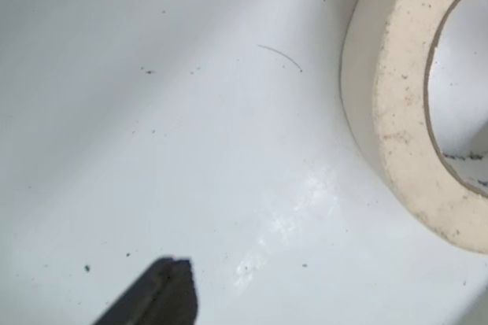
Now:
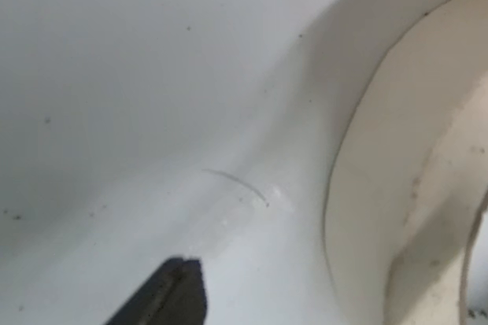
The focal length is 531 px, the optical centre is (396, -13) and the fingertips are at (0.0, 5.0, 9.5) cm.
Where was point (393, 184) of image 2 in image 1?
[376, 32]
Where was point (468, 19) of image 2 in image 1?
out of view
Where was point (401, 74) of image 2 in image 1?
out of view
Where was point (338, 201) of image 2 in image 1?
[347, 66]
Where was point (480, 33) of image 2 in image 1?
out of view
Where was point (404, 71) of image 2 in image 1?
out of view
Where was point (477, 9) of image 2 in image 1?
out of view
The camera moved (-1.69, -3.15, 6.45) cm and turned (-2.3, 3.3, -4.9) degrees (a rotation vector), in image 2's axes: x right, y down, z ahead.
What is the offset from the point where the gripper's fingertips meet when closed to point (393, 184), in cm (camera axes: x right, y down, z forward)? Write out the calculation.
In image 1: (376, 32)
Lens distortion: small
Corrected for the turn = (376, 32) rotated by (2.3, -3.3, 4.9) degrees = (343, 8)
Disparity in y = 8 - 184 = -176 px
Pixels from centre = 8 - (-13) = 21 px
Depth = (focal length * move down - pixels from centre * move ahead) / disparity = (531 * (-3.15) - 21 * 6.45) / (-176) = (-1672.65 - 135.45) / (-176) = -1808.1 / (-176) = 10.3 cm
Right of the camera ≈ -0.1 cm
Down from the camera ≈ 3.5 cm
Offset = (right, down, depth) - fingertips = (-0.1, 3.5, 10.3) - (0.0, 5.0, 9.5) = (-0.1, -1.5, 0.8) cm
Is that point where the fingertips would close? maybe
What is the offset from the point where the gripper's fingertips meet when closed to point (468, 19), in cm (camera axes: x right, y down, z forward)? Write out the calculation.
In image 1: out of view, so can't triangulate
Depth by eye ≈ 12.4 cm
Right of the camera = (x - centre x) * depth / focal length = (468 - 396) * 12.4 / 531 = 1.7 cm
Down from the camera = (y - centre y) * depth / focal length = (19 - (-13)) * 12.4 / 531 = 0.7 cm
Offset = (right, down, depth) - fingertips = (1.7, 0.7, 12.4) - (0.0, 5.0, 9.5) = (1.7, -4.3, 2.9) cm
Is that point where the fingertips would close? no
